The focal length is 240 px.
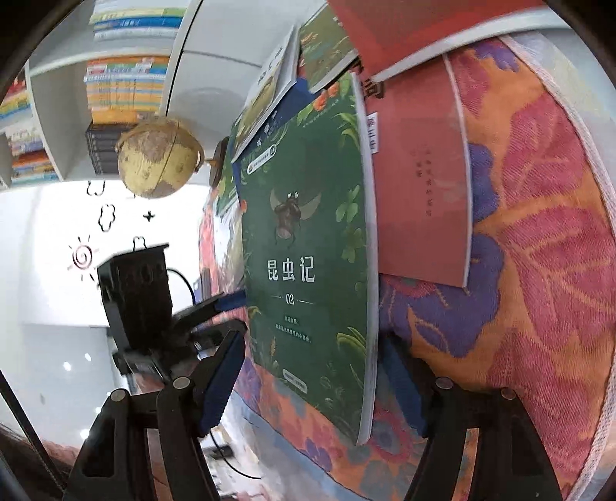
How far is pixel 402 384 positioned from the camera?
0.087 meters

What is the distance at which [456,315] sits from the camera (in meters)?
0.083

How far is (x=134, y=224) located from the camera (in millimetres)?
1449

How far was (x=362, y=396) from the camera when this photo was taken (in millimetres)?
121

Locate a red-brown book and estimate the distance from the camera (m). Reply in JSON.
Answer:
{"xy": [420, 185], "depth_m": 0.092}

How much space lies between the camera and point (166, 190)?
0.412m

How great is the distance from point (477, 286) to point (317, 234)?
107 mm

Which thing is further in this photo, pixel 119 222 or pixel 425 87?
pixel 119 222

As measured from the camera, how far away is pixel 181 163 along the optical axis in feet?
1.265

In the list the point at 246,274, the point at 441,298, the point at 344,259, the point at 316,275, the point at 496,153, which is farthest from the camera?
the point at 246,274

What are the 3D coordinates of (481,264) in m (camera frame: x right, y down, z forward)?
(0.065, -0.003, 0.073)

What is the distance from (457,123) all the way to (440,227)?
4.8cm

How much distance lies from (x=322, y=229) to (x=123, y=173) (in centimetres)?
45.5

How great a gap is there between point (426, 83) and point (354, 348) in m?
0.149

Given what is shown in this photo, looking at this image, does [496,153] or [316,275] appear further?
[316,275]

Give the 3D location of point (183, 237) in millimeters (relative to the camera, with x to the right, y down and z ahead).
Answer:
(-964, -263, 1626)

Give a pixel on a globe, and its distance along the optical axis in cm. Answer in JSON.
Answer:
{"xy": [158, 158], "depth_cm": 33.9}

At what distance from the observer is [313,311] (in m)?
0.166

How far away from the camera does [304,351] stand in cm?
17.8
